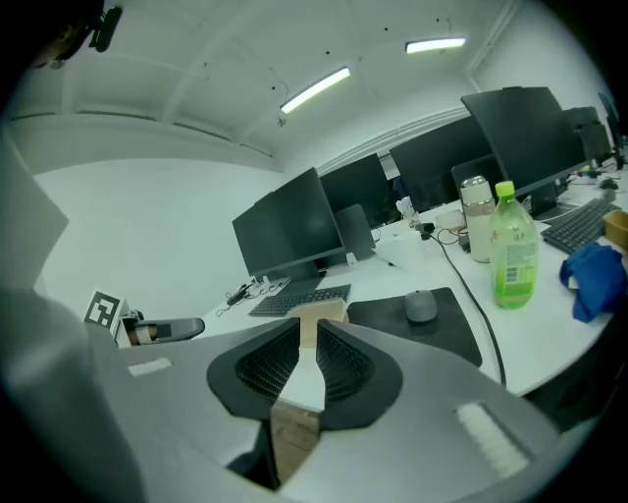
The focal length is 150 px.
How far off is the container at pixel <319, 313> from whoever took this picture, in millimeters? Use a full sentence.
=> The container at pixel <319, 313> is at a depth of 373 millimeters.
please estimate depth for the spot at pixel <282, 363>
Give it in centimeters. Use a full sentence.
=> The distance between the lens and the spot at pixel <282, 363> is 8 centimeters.
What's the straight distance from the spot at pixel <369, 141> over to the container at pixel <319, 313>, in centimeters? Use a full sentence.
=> Going straight from the spot at pixel <369, 141> to the container at pixel <319, 313> covers 306 centimeters.
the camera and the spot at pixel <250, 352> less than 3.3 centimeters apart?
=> no
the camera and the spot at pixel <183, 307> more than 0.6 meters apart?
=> yes
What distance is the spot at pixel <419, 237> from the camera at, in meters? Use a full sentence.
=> Looking through the camera, the spot at pixel <419, 237> is about 0.39 meters away.
